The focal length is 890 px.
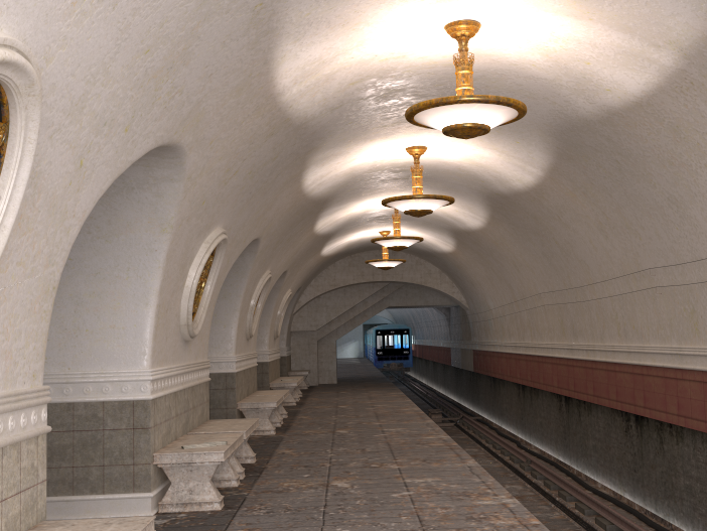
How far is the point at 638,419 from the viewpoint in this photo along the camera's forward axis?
1213 cm

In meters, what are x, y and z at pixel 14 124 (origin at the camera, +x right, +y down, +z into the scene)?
(-1.42, -0.59, 3.86)

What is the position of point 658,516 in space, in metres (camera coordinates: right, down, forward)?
(3.90, 3.21, 11.24)

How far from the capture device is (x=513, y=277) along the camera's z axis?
1847 cm

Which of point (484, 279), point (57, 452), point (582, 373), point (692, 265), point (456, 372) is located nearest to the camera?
point (57, 452)

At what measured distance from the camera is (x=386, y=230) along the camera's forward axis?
2162 centimetres

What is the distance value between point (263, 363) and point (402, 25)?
13377mm

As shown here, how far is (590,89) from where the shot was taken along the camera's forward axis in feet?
27.2

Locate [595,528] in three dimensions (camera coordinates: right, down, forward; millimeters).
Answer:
(3057, 3319, 11128)

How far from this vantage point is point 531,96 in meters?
9.12

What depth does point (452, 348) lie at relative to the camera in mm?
32348

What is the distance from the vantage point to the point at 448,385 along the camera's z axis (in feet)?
114

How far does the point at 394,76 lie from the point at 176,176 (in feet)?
8.52

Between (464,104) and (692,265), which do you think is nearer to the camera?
(464,104)

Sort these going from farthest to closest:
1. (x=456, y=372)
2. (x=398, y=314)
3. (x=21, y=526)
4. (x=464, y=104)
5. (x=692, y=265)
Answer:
(x=398, y=314) > (x=456, y=372) > (x=692, y=265) > (x=464, y=104) > (x=21, y=526)

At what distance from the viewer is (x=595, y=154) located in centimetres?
985

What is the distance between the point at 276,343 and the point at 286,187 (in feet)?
36.5

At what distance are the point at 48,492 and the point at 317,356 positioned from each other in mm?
20533

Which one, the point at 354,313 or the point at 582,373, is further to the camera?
the point at 354,313

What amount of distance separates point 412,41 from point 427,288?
19.9 metres

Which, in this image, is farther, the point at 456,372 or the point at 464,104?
the point at 456,372

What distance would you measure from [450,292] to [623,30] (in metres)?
19.8

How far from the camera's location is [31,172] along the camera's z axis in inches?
171
